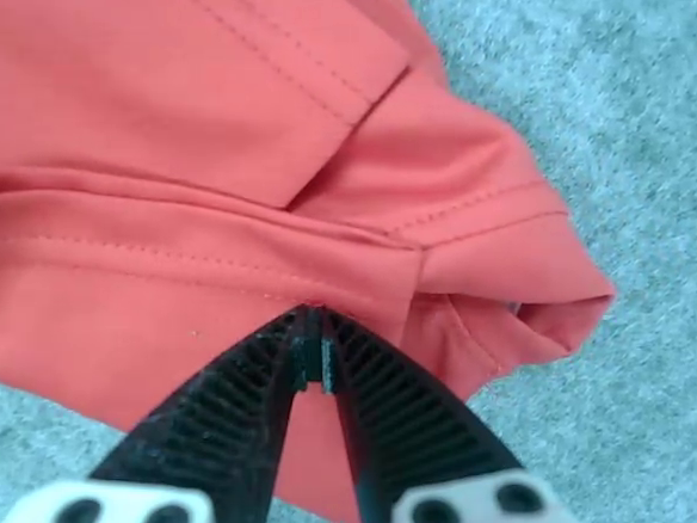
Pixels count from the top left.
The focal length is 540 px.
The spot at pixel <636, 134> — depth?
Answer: 14.5 centimetres.
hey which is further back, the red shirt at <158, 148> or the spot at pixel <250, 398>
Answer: The red shirt at <158, 148>.
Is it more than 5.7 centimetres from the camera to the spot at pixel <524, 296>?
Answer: Yes.
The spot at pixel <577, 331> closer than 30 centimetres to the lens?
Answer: Yes.
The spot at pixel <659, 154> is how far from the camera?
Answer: 14.7 centimetres.
